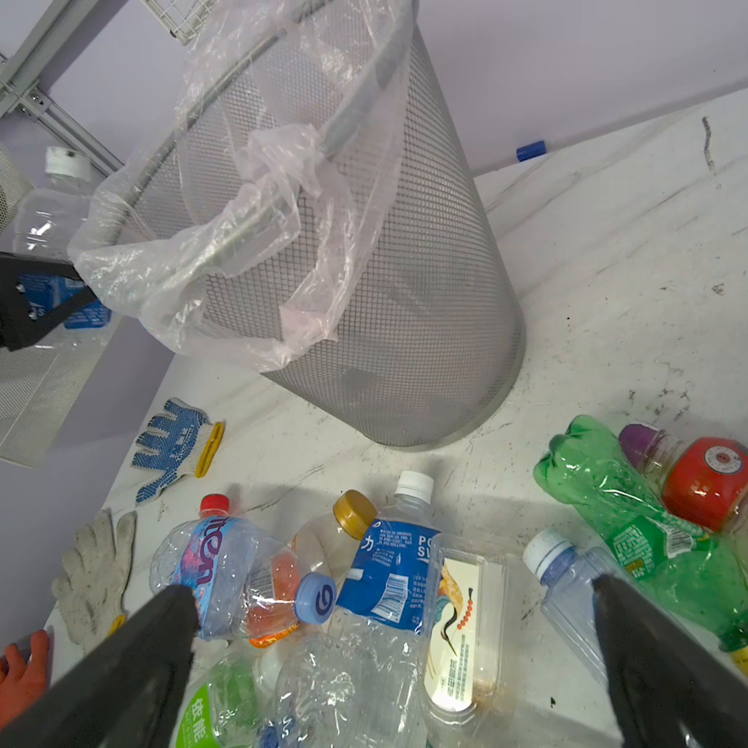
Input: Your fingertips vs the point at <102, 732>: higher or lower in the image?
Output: The fingertips are higher in the image.
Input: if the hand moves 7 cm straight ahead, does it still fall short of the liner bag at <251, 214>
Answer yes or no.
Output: yes
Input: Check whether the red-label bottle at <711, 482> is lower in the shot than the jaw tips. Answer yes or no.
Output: No.
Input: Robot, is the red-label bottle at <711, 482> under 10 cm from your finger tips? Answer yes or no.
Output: no
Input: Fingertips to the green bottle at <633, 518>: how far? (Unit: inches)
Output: Distance is 9.5 in.
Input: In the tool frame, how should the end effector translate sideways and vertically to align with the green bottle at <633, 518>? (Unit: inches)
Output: To line the gripper up with the green bottle at <633, 518> in its own frame, it should move 6.3 in to the right and 4.7 in down.
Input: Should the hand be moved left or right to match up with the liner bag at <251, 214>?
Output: Left, judging by the image.
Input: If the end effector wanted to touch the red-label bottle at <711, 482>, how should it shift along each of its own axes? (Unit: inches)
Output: It's 7.4 in to the right, 3.1 in down and 4.8 in forward in the gripper's frame.
